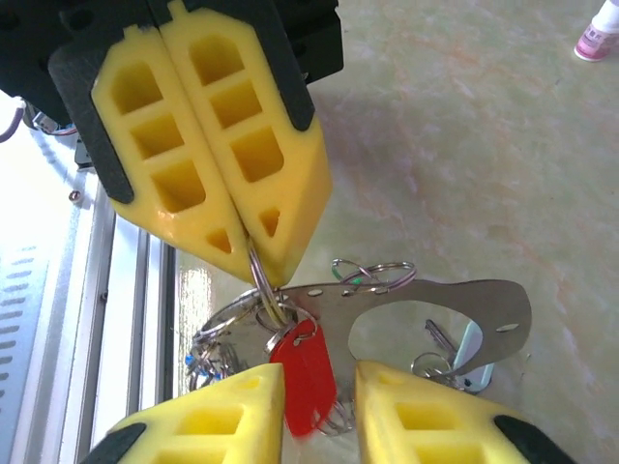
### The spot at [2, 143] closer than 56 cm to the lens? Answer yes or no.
yes

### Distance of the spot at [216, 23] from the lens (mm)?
84 mm

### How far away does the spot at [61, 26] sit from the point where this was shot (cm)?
9.5 cm

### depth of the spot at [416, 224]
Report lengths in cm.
28.9 cm

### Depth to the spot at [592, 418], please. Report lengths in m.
0.221 m

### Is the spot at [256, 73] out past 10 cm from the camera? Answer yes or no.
no

